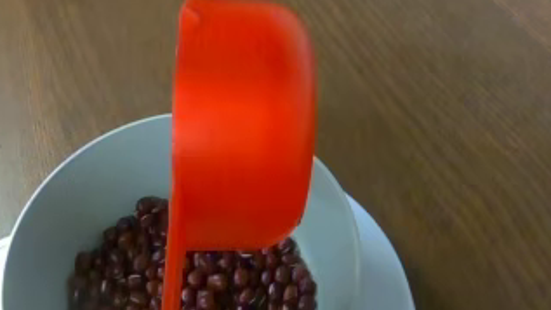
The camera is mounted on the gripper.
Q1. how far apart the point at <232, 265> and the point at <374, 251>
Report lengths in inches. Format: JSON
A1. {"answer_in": 2.2}

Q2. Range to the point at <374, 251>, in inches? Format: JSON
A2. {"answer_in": 9.1}

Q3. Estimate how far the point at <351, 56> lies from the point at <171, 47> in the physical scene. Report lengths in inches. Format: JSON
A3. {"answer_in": 4.5}

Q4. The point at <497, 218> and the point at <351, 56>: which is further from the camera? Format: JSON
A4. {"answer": "point at <351, 56>"}

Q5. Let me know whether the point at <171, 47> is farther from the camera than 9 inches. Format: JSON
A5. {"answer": true}

